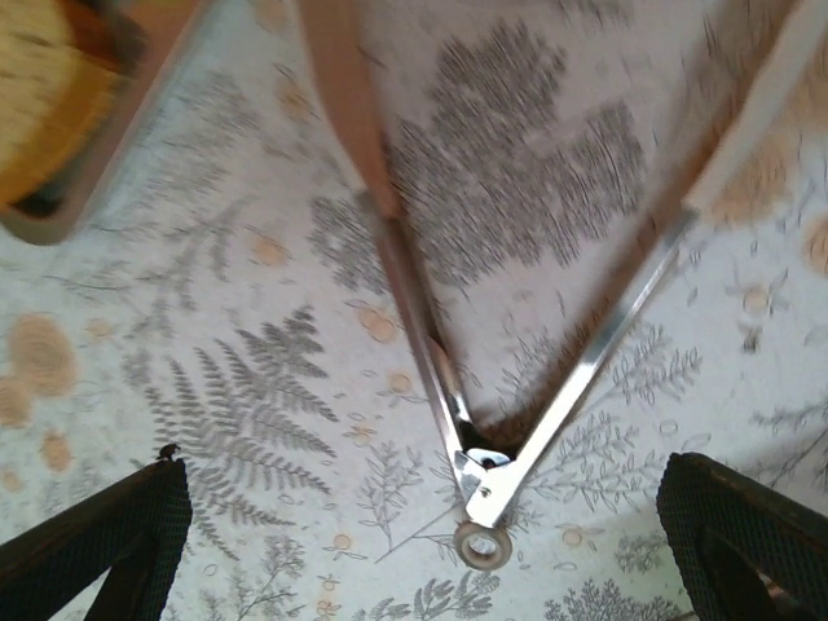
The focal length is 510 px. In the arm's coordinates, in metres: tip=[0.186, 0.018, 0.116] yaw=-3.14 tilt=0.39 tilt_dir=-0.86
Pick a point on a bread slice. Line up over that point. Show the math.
Bread slice: at (39, 91)
Where the gripper would land: (495, 347)
Error right in the picture ≈ -0.179 m
Error up in the picture ≈ 0.104 m
Picture right, in the arm's axes = (cos(yaw), sin(yaw)) = (cos(-3.14), sin(-3.14)) = (-1.000, -0.002)
Picture up, in the arm's axes = (-sin(yaw), cos(yaw)) = (0.002, -1.000)
Move = error right * picture right + error up * picture up = -0.179 * (-1.000, -0.002) + 0.104 * (0.002, -1.000) = (0.179, -0.104) m
Target = tip + move = (0.186, 0.018) + (0.179, -0.104) = (0.365, -0.086) m
Distance to move = sqrt(0.179^2 + (-0.104)^2) = 0.207 m
Already lined up (within 0.02 m)? 0.207 >= 0.02, so no
